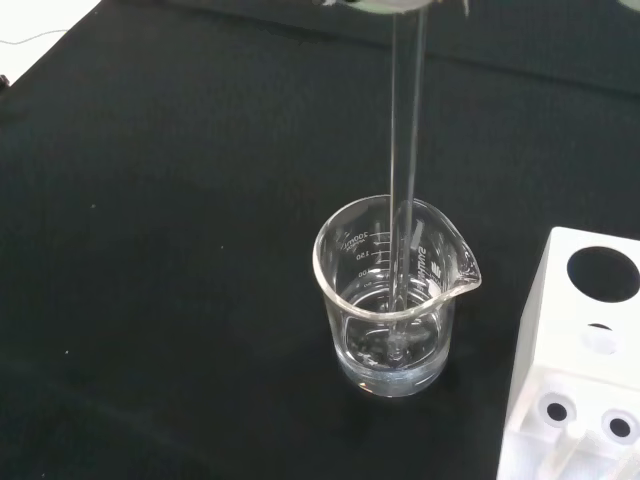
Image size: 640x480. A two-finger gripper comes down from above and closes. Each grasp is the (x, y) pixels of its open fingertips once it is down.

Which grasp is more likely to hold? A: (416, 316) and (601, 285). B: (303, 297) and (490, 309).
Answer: B

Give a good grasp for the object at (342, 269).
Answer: [[307, 315], [483, 277]]

